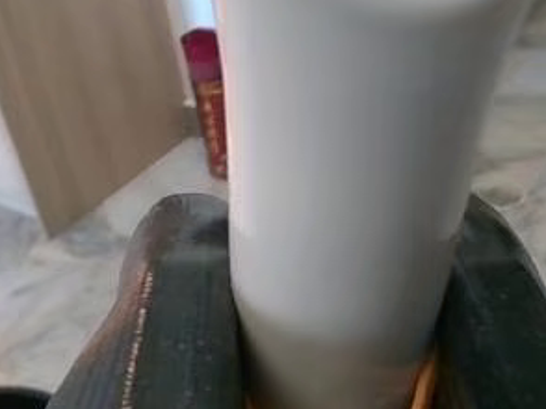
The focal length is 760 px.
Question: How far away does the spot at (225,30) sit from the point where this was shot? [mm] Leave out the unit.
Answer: 61

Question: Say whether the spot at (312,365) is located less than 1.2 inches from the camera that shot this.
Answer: No.

